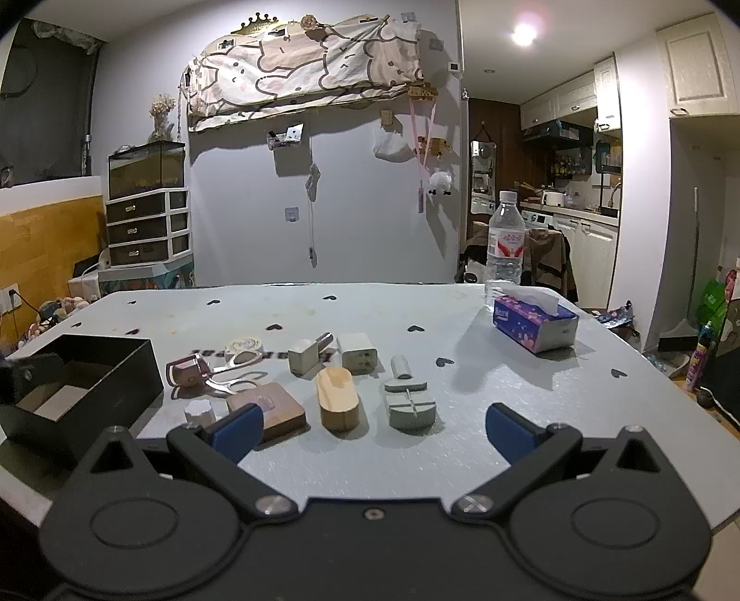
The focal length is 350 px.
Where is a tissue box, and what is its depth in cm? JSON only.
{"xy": [534, 321], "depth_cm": 44.0}
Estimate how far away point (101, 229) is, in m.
1.22
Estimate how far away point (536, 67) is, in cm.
176.4
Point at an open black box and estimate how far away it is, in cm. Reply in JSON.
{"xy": [125, 370], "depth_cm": 28.7}
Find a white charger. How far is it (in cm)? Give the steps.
Location: (358, 354)
Edges: (341, 355), (377, 351)
Apparent size = sqrt((377 - 341)^2 + (355 - 351)^2) = 36 px
Actual size: about 4.4 cm
Depth = focal length * actual size / apparent size = 350 * 4.4 / 36 = 42.8 cm
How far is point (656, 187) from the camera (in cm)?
118.3
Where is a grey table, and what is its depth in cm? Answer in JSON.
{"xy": [532, 393], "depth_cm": 36.6}
